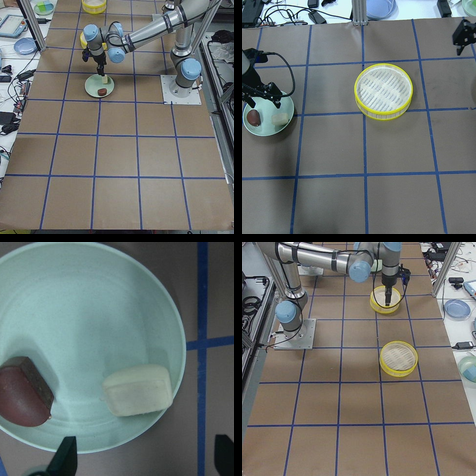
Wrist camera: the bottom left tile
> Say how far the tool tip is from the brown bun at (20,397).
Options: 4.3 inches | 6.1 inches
4.3 inches
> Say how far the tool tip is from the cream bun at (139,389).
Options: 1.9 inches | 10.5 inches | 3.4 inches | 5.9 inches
1.9 inches
